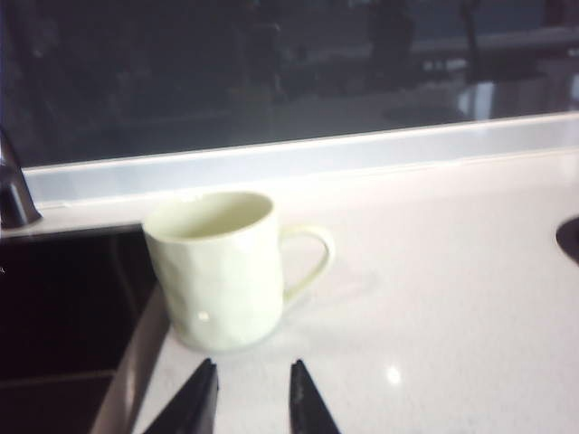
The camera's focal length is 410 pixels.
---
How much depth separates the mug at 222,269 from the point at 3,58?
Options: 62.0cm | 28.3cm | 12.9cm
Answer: 28.3cm
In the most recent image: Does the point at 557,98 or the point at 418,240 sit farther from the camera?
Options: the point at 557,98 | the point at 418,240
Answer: the point at 557,98
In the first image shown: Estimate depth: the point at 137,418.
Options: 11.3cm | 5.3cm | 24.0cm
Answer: 24.0cm
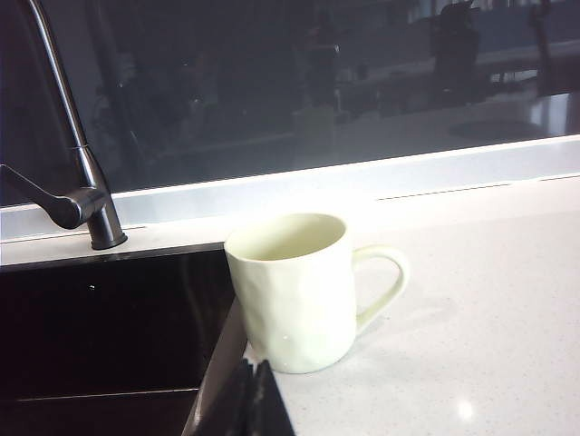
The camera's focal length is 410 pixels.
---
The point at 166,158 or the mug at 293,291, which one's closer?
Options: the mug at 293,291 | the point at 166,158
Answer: the mug at 293,291
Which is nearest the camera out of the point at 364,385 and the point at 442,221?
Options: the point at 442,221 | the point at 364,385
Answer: the point at 364,385
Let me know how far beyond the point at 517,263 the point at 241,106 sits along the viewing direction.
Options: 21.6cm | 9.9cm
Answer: 21.6cm
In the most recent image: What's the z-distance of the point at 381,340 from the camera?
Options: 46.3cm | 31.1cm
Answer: 31.1cm
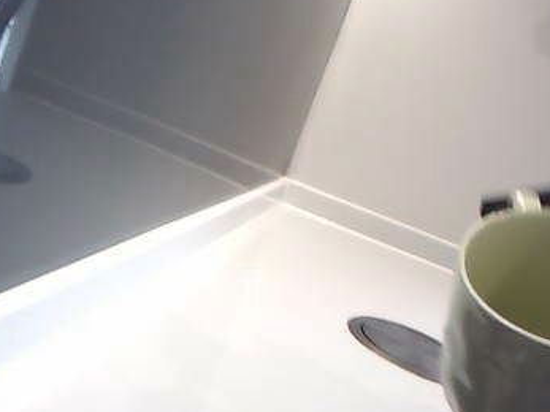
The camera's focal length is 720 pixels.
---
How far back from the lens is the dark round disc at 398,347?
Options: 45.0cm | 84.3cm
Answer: 84.3cm
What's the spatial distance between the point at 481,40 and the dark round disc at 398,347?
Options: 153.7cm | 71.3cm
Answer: 71.3cm
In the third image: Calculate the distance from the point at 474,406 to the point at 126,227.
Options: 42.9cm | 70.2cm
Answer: 42.9cm
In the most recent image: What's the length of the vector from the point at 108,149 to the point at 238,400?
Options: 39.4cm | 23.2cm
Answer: 23.2cm
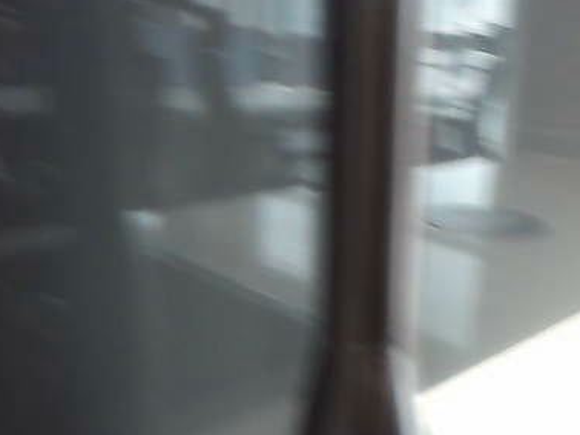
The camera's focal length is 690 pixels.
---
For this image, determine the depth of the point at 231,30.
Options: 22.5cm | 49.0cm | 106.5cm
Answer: 22.5cm
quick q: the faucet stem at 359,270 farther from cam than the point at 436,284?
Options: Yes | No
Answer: No
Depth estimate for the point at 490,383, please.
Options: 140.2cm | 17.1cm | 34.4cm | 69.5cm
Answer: 34.4cm
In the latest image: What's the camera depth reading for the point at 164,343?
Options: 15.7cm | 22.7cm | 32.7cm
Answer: 22.7cm
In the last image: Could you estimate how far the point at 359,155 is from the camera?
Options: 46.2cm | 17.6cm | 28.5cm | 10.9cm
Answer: 17.6cm
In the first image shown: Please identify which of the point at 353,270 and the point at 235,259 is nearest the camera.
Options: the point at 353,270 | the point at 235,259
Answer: the point at 235,259
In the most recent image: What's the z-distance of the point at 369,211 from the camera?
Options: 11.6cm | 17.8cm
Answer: 17.8cm
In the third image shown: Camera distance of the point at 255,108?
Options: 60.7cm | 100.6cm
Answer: 100.6cm
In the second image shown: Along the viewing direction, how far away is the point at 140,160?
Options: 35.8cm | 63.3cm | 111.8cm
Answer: 63.3cm
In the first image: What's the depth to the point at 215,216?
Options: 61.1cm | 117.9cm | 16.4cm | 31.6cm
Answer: 31.6cm
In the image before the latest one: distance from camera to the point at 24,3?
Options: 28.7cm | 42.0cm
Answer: 42.0cm
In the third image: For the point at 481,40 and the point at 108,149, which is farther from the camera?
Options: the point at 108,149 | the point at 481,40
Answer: the point at 481,40
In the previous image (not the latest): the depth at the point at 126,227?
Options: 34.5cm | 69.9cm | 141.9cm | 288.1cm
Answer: 69.9cm
